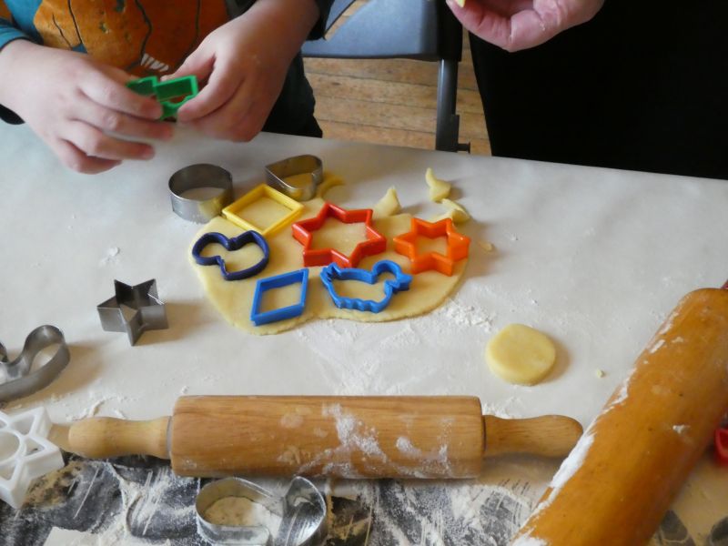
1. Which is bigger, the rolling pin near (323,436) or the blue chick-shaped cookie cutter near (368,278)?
the rolling pin
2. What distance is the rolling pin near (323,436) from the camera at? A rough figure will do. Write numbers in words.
eighty-two centimetres
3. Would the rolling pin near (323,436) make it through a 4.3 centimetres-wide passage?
no
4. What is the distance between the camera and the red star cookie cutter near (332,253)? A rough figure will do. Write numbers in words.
ninety-nine centimetres
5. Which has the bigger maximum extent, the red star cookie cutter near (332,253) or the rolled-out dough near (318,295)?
the rolled-out dough
